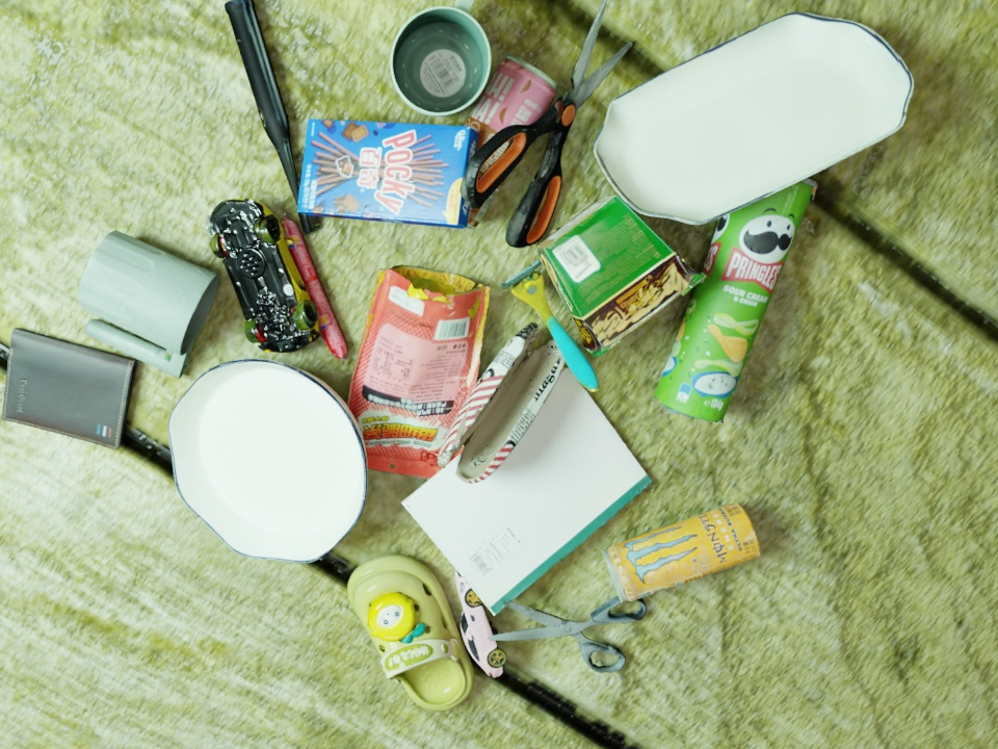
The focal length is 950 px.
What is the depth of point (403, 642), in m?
0.927
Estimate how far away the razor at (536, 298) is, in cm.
86.5
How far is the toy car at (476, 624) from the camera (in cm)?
97.4
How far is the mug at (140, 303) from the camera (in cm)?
89.0
